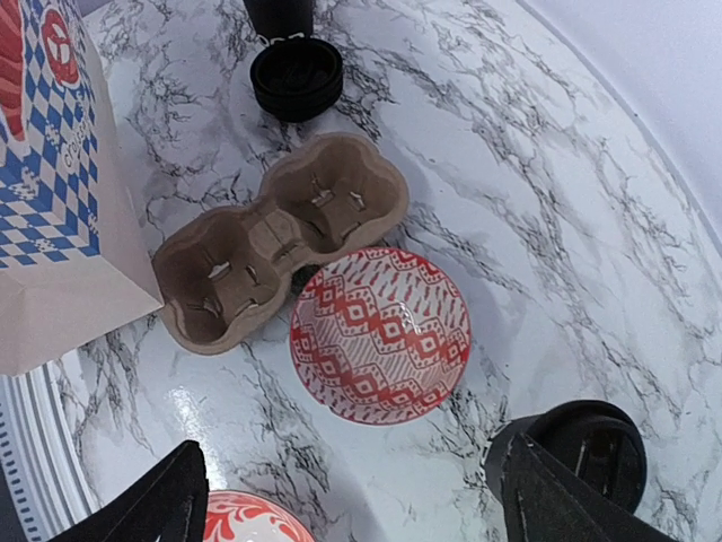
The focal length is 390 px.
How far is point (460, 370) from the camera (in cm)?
23.5
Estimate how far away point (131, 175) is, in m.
0.358
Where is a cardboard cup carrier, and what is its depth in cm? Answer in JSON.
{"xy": [282, 237], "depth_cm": 28.8}
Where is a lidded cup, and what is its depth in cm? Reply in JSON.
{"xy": [575, 452], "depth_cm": 15.8}
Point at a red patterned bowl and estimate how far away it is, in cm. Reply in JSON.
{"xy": [378, 335], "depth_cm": 29.2}
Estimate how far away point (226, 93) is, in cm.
38.9
